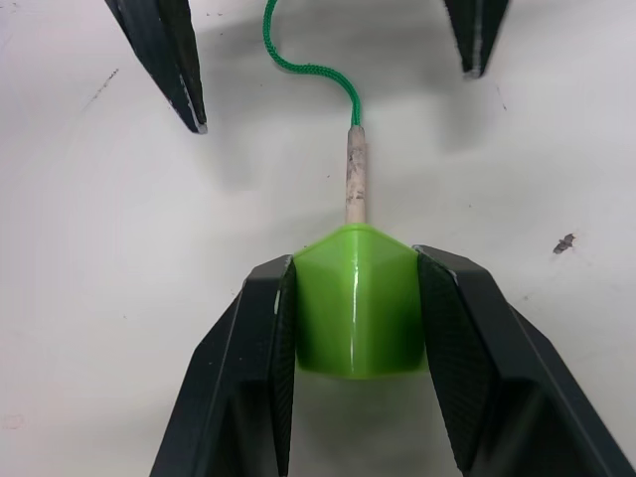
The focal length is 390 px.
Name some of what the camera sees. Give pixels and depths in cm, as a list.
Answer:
- small light green plastic cube [356,299]: 8.1 cm

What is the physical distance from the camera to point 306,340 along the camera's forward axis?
86mm

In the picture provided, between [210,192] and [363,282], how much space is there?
57 mm

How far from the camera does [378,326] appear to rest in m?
0.081

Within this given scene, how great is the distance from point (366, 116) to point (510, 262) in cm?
5.8

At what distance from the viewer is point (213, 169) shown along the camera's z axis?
116 mm

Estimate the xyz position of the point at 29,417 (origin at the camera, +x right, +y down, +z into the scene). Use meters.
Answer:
(-0.071, 0.045, 0.094)

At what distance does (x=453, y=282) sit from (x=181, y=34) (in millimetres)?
81

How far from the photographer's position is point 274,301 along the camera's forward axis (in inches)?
2.81

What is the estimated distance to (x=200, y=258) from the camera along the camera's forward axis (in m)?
0.106

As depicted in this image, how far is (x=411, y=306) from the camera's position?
3.46 inches

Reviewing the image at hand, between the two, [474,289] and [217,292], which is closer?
[474,289]

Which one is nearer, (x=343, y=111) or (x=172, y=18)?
(x=172, y=18)

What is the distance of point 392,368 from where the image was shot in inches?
3.17

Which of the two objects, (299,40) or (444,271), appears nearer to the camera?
(444,271)

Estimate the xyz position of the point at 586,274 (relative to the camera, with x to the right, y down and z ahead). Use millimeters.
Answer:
(69, 10, 99)

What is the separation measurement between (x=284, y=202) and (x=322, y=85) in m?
0.042

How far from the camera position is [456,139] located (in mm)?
113
